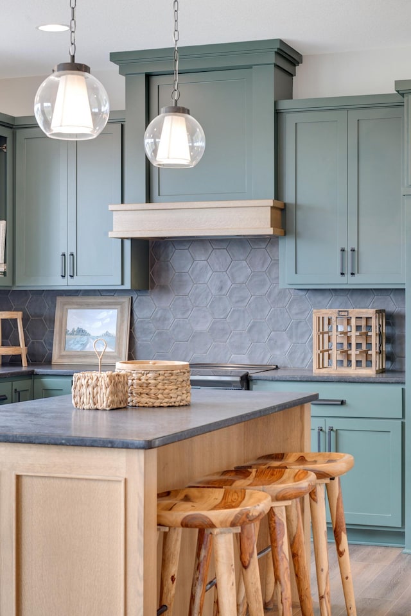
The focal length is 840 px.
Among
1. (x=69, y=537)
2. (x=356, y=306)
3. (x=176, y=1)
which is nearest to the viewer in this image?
(x=69, y=537)

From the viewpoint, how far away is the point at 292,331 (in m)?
5.11

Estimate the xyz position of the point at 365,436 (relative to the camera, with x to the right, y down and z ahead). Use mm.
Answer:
(843, 677, 4465)

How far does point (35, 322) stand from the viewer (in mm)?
5680

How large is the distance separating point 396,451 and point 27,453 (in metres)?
2.58

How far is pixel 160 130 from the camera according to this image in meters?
2.89

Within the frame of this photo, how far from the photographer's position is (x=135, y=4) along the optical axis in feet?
13.6

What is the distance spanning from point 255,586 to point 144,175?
3.03 m

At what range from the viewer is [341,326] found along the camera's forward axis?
5000 mm

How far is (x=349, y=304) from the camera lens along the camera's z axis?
5004mm

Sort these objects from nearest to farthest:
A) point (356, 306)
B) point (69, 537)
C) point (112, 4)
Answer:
point (69, 537), point (112, 4), point (356, 306)

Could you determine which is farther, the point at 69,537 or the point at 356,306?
the point at 356,306

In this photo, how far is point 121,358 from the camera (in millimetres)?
5352

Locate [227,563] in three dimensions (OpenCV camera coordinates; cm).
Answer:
(6, 72, 238)

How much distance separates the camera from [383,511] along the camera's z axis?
4.43 metres

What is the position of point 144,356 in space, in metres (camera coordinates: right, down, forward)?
(-0.39, 0.31, 5.39)

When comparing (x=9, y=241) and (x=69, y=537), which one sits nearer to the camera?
(x=69, y=537)

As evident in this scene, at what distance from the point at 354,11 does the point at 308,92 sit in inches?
33.8

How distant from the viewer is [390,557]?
4246 mm

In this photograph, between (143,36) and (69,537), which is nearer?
(69,537)

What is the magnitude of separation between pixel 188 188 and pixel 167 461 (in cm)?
244

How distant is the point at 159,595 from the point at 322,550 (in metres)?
0.69

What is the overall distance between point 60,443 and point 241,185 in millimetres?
2874
